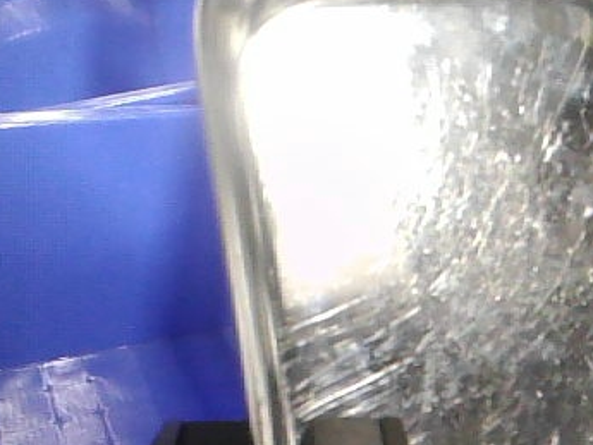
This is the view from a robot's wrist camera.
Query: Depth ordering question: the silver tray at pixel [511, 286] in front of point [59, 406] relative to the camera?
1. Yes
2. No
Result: 1
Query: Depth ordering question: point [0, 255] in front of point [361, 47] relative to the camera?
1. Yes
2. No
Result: 2
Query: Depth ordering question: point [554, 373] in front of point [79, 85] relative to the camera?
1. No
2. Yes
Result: 2
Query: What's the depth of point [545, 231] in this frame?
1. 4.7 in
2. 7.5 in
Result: 2
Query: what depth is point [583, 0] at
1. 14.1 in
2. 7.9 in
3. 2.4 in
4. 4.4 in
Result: 2
